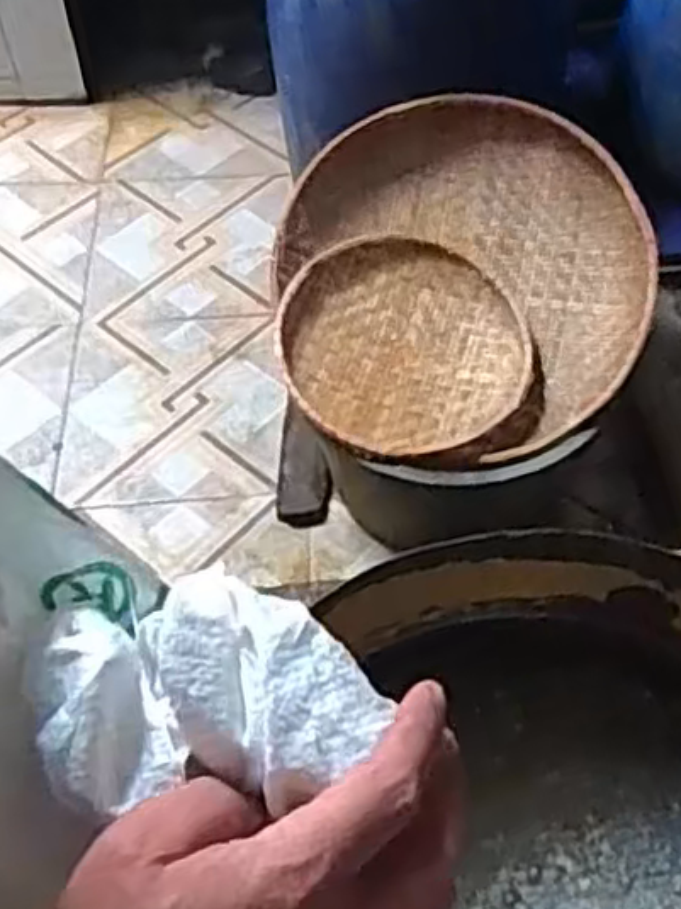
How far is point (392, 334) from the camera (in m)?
1.494
